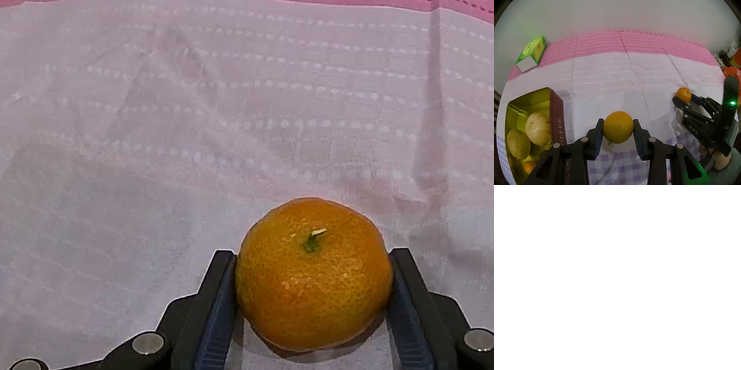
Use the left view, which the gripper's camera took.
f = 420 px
Q1. How far should the jaws open to grab the mandarin at x=314, y=272 in cm? No need to be exact. Write numbers in words.
A1. Four centimetres.

Q2. How far is the mandarin at x=314, y=272 from me, looking through this camera in cm? No need to be exact. Write numbers in words.
A2. Nine centimetres.

